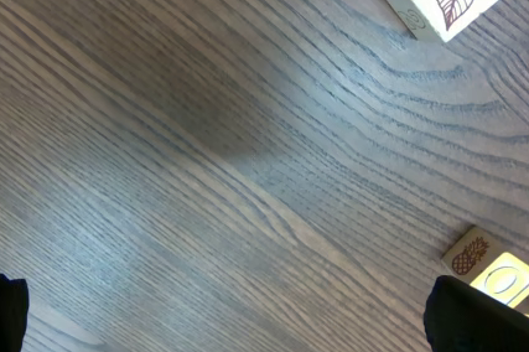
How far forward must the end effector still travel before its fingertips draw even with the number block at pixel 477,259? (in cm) Approximately 10.7 cm
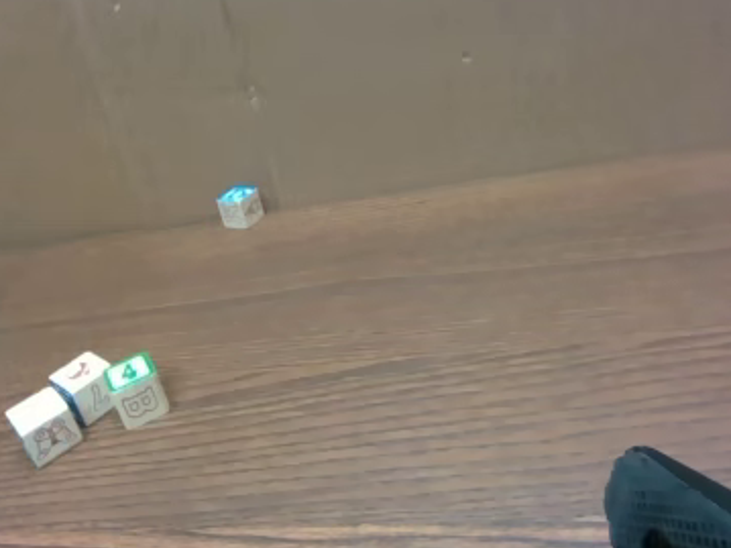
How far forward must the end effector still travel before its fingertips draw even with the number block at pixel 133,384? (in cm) Approximately 25.0 cm
